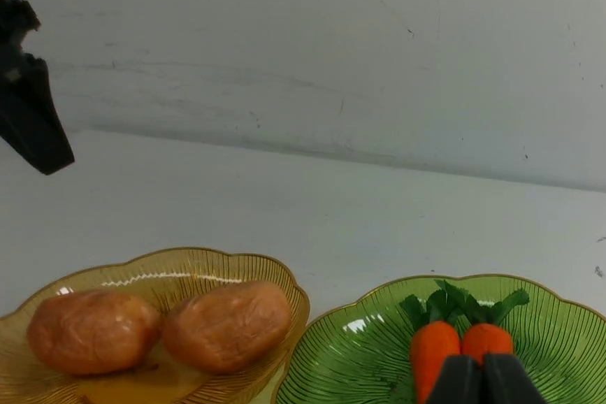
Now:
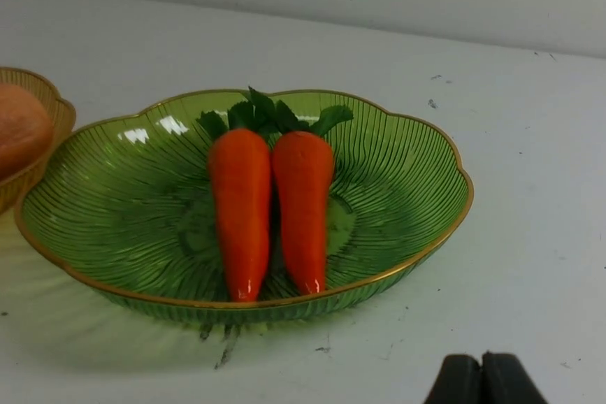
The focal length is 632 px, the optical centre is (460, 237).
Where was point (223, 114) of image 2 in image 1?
[421, 300]
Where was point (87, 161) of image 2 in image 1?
[317, 349]
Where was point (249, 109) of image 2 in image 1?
[442, 296]
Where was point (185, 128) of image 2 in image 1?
[391, 311]
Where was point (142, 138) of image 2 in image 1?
[359, 325]
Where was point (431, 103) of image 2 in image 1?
[598, 270]
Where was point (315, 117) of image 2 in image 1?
[495, 301]
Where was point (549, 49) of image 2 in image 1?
out of view
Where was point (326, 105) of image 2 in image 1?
[505, 289]
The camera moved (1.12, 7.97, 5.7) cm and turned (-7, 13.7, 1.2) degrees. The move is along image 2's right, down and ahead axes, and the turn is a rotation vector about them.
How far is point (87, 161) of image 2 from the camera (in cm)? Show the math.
Match in image 1: (317, 349)
Lens distortion: small
Corrected for the turn = (317, 349) rotated by (7, -13.7, -1.2) degrees = (151, 281)
Disparity in y = 281 - 161 = 120 px
Pixels from centre = 281 - 237 = 44 px
Depth = (focal length * move down - pixels from centre * move ahead) / disparity = (632 * 7.97 - 44 * 5.7) / 120 = (5037.04 - 250.8) / 120 = 4786.24 / 120 = 39.9 cm
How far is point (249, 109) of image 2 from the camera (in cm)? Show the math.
Match in image 1: (442, 296)
Lens distortion: small
Corrected for the turn = (442, 296) rotated by (7, -13.7, -1.2) degrees = (287, 221)
Disparity in y = 221 - 109 = 112 px
Pixels from centre = 221 - 237 = -16 px
Depth = (focal length * move down - pixels from centre * move ahead) / disparity = (632 * 7.97 - (-16) * 5.7) / 112 = (5037.04 - (-91.2)) / 112 = 5128.24 / 112 = 45.8 cm
